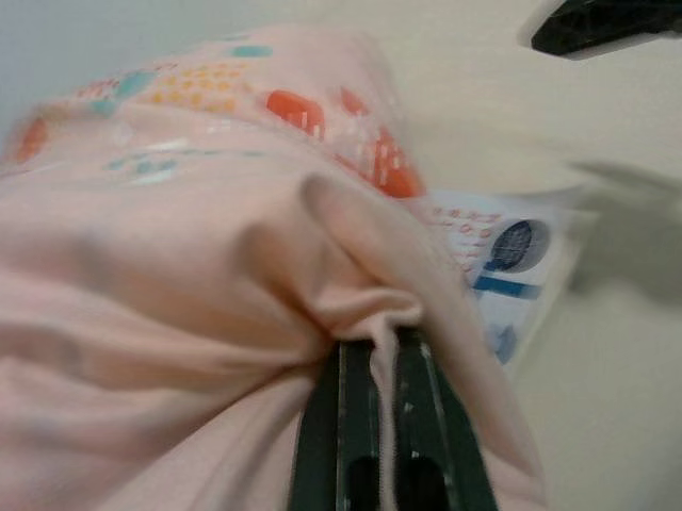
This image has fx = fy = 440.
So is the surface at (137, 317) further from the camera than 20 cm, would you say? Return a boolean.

false

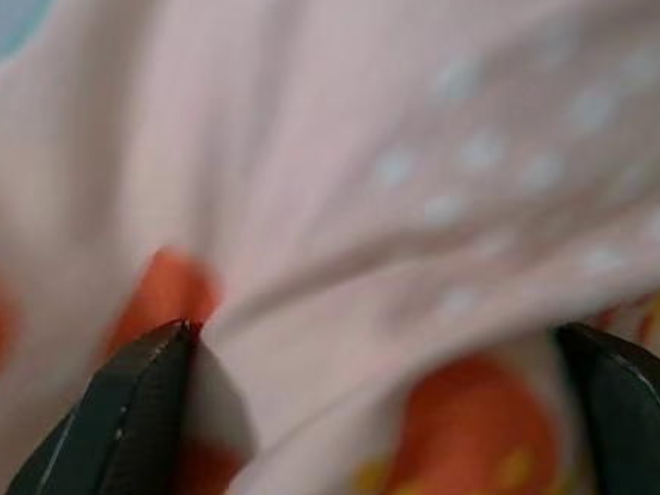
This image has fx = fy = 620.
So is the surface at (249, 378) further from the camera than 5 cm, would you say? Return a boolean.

true

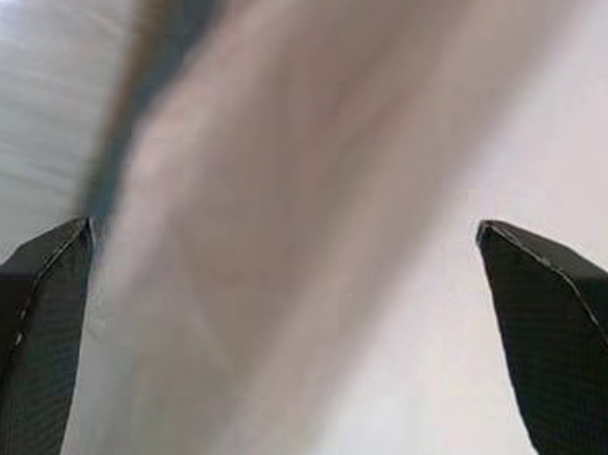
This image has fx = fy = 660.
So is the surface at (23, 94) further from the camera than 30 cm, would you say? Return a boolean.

true

